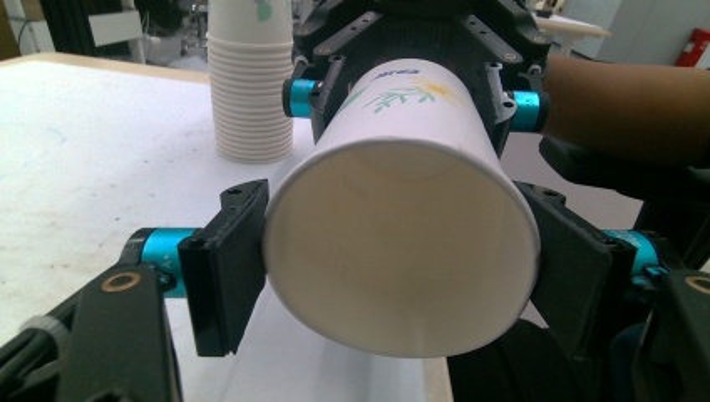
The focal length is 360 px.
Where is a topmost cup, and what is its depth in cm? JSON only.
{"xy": [246, 20], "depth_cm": 26.8}
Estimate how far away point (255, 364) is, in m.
0.169
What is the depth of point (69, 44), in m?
1.158
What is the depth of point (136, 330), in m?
0.055
